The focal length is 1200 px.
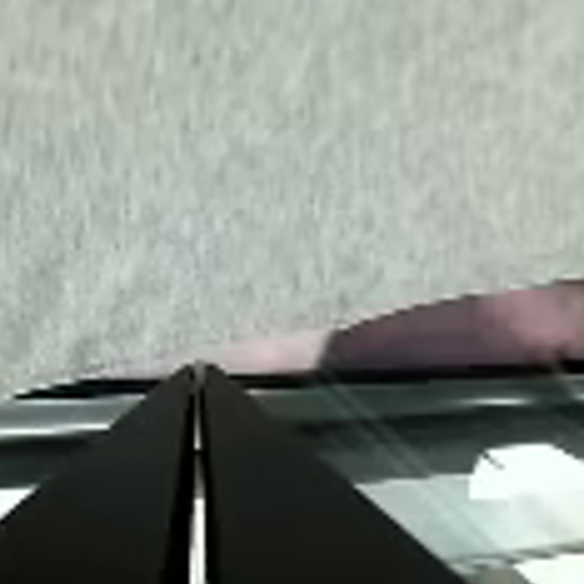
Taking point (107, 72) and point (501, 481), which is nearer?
point (107, 72)

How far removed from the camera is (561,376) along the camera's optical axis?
41.5 centimetres

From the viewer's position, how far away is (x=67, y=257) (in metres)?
0.29

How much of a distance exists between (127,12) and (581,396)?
231 mm

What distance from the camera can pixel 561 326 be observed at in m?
0.41

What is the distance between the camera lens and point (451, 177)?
0.34m

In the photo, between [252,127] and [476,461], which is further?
[476,461]

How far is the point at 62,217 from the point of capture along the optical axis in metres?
0.28

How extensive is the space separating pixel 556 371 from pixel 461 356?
46 mm

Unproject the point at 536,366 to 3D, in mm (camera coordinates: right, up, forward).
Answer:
(80, -25, 407)

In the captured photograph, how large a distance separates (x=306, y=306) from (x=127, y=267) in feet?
0.19

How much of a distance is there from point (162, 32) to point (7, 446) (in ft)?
0.38

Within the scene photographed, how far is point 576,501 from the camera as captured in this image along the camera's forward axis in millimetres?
448

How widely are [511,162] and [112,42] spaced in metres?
0.13

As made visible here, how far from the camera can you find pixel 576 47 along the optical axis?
1.127ft

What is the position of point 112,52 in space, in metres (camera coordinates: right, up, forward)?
(-0.041, 0.055, 0.270)

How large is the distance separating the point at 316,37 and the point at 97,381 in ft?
0.35

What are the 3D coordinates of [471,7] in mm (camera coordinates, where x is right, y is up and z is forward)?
(47, 75, 315)

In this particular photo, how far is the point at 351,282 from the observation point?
0.34 meters

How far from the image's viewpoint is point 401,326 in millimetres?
363

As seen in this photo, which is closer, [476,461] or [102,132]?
[102,132]
